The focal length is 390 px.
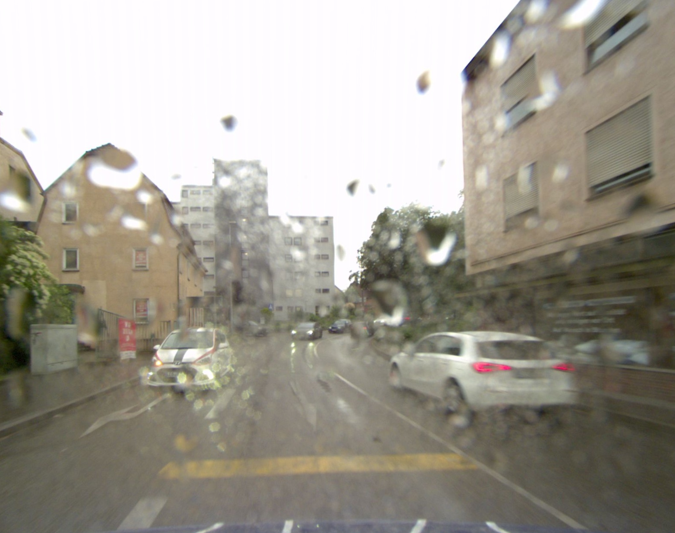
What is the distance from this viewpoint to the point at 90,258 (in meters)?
21.4

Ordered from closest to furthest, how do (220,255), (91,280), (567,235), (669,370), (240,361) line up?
(669,370)
(567,235)
(240,361)
(91,280)
(220,255)

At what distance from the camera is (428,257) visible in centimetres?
3455

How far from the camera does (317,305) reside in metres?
64.0

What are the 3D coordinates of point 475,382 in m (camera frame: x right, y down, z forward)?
(1.96, 1.71, 5.80)

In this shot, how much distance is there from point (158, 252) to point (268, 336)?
16.8 m

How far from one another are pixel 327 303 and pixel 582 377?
5861 cm

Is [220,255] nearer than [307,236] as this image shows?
Yes

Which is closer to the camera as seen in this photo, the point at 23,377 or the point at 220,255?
the point at 23,377

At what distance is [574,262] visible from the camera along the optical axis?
960 centimetres

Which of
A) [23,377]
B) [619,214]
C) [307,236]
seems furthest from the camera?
[307,236]

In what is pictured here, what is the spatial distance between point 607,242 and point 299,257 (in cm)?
5864

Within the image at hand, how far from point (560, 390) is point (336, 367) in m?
9.82

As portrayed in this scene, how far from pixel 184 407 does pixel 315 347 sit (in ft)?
57.5

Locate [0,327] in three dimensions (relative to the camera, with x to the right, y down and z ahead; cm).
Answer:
(-1059, 182, 1093)

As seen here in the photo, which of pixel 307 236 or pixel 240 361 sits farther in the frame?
pixel 307 236

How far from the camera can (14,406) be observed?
686cm

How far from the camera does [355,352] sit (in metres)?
21.8

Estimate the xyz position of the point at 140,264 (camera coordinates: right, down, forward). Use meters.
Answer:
(-11.67, -0.15, 22.06)

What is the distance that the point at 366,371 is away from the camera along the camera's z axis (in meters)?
13.3

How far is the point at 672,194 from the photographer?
7664 mm

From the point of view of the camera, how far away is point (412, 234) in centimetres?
3519

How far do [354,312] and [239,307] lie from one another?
902 inches
